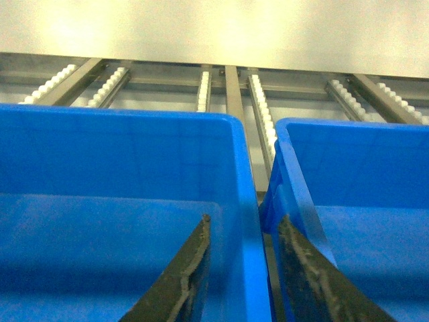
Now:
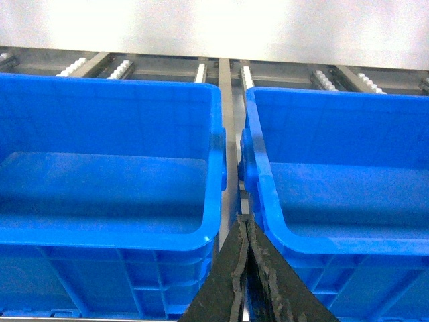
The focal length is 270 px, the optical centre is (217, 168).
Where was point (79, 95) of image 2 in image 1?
[56, 128]
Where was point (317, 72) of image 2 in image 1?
[333, 82]
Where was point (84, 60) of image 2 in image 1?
[73, 67]
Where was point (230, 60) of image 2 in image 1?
[237, 68]
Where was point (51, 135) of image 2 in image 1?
[22, 175]
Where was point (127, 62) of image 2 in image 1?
[122, 69]
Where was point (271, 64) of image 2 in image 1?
[283, 72]
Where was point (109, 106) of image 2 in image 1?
[96, 142]
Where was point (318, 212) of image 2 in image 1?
[365, 279]
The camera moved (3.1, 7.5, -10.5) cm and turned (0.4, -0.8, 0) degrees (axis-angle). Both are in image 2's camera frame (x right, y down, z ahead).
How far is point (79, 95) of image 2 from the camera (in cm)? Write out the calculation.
In image 1: (56, 128)
Lens distortion: small
Corrected for the turn = (56, 128) rotated by (-0.4, 0.8, 0) degrees = (61, 130)
Disparity in y = 130 - 95 = 35 px
Pixels from centre = 130 - 168 = -38 px
Depth = (focal length × move down - pixels from centre × move ahead) / disparity = (270 × 7.5 - (-38) × (-10.5)) / 35 = (2025 - 399) / 35 = 1626 / 35 = 46.5 cm
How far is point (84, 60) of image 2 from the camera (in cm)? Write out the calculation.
In image 1: (73, 67)
Lens distortion: small
Corrected for the turn = (73, 67) rotated by (-0.4, 0.8, 0) degrees = (78, 70)
Disparity in y = 70 - 60 = 10 px
Pixels from centre = 70 - 168 = -98 px
Depth = (focal length × move down - pixels from centre × move ahead) / disparity = (270 × 7.5 - (-98) × (-10.5)) / 10 = (2025 - 1029) / 10 = 996 / 10 = 99.6 cm
